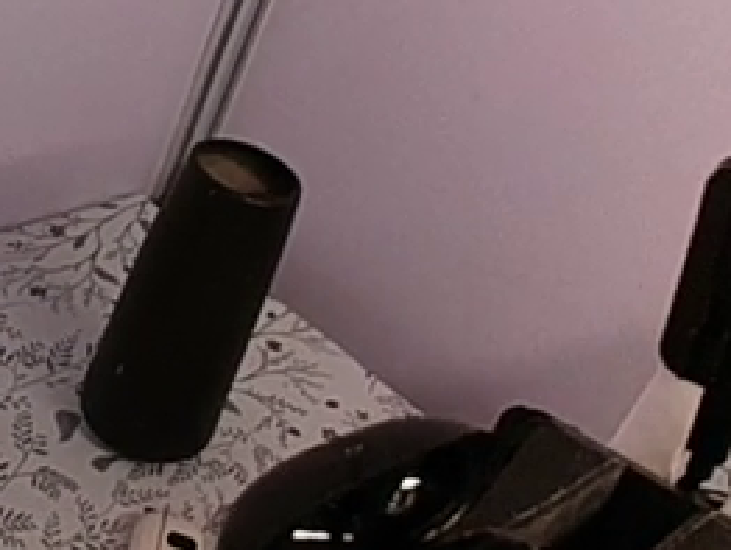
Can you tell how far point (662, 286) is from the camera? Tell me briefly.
The camera is separated from point (662, 286) by 726 millimeters.
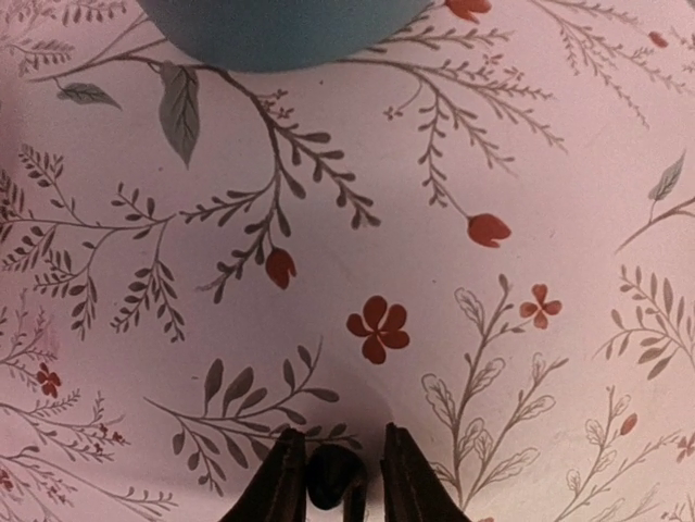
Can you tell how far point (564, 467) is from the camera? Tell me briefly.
The camera is separated from point (564, 467) by 89 millimeters.
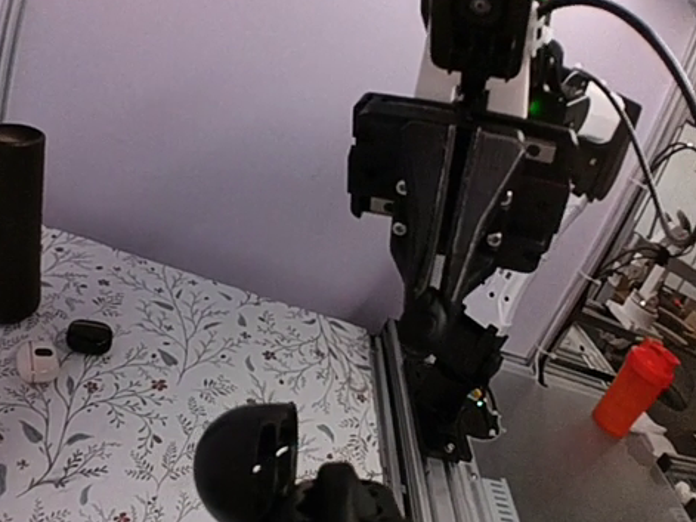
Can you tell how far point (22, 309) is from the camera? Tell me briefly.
The camera is separated from point (22, 309) by 489 millimeters.
